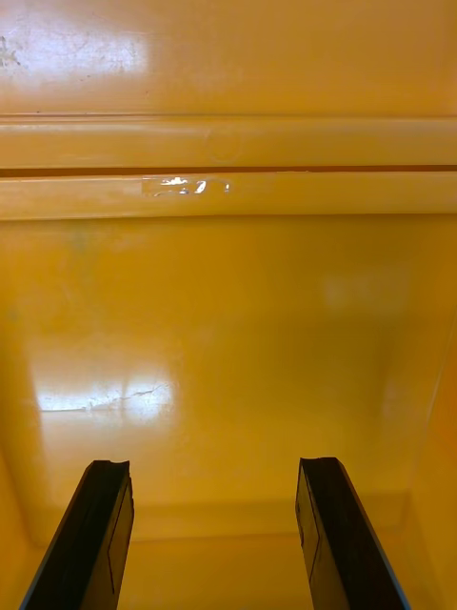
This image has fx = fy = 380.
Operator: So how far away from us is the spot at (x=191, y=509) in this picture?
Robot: 28.7 centimetres
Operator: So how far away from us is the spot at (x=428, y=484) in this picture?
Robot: 26.5 centimetres
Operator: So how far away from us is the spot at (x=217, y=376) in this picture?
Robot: 24.1 centimetres
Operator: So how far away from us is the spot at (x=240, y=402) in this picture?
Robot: 25.0 centimetres
